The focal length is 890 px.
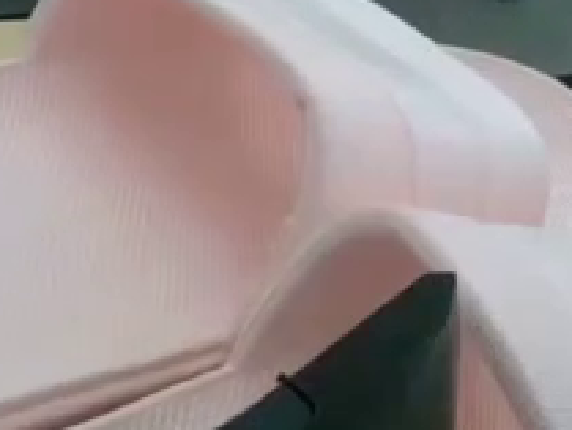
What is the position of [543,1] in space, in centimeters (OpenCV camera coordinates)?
(83.2, -69.8, 275.2)

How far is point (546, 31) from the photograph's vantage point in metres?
2.589

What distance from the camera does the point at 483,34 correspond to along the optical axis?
2.500 metres

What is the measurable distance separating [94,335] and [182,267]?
0.019 m

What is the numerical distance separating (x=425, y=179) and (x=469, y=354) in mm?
52

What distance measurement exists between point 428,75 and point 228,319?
0.066m

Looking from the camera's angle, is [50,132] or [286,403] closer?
[286,403]

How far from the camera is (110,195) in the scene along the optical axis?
0.180 m

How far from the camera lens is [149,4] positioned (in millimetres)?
179

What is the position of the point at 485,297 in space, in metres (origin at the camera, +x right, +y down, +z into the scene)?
(0.027, 0.011, 0.120)

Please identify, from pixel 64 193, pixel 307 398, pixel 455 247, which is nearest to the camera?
pixel 307 398

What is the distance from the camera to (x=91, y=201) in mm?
180

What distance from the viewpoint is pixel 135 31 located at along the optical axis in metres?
0.183

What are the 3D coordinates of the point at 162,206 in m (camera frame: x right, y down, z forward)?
(-0.022, -0.002, 0.176)

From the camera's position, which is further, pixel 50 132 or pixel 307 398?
pixel 50 132

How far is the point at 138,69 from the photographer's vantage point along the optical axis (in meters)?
0.183

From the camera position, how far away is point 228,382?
15.6 centimetres

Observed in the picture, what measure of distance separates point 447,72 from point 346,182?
5.6cm

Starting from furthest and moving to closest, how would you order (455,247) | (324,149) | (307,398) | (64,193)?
1. (64,193)
2. (324,149)
3. (455,247)
4. (307,398)

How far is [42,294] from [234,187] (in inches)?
1.43

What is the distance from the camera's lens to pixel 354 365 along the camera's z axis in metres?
0.079

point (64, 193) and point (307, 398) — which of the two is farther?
point (64, 193)
